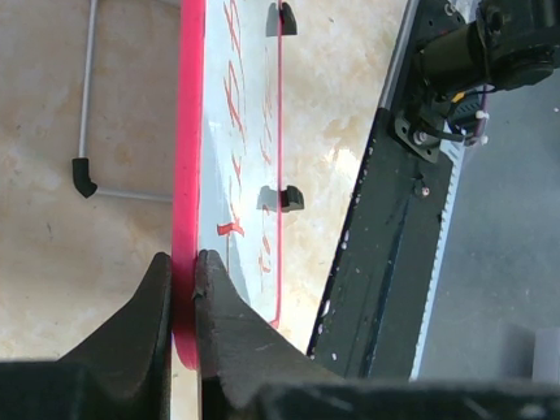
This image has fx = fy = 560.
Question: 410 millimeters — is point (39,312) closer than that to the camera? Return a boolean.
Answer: true

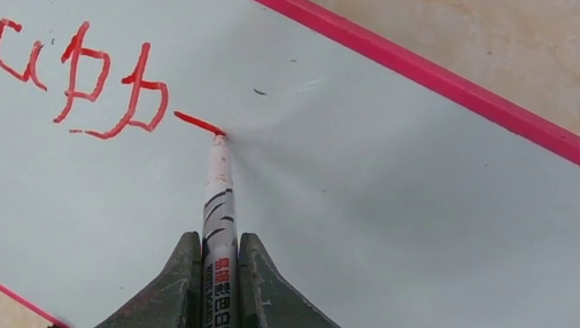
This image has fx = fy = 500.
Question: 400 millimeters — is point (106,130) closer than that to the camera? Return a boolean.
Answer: true

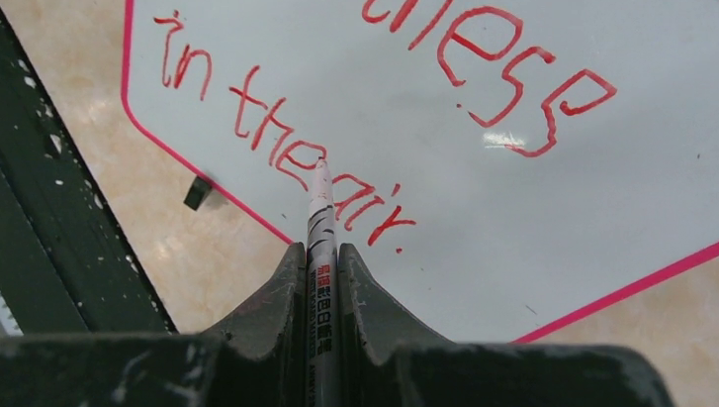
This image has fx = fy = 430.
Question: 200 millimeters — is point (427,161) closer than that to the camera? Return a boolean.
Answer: false

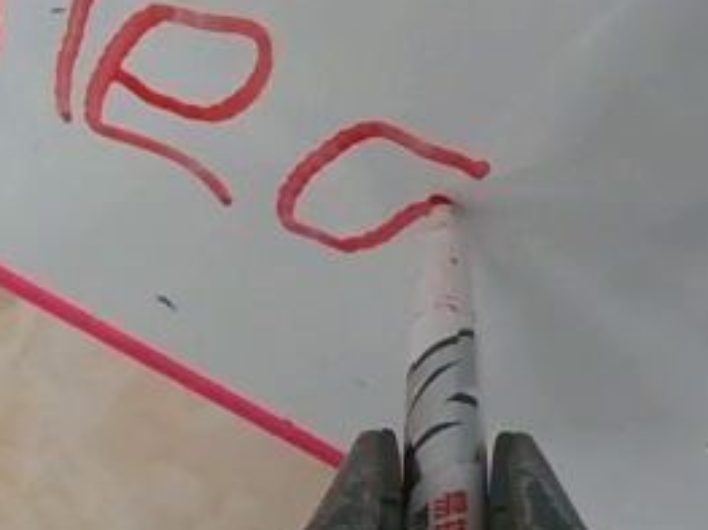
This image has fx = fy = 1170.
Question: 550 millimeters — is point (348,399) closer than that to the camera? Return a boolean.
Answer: true

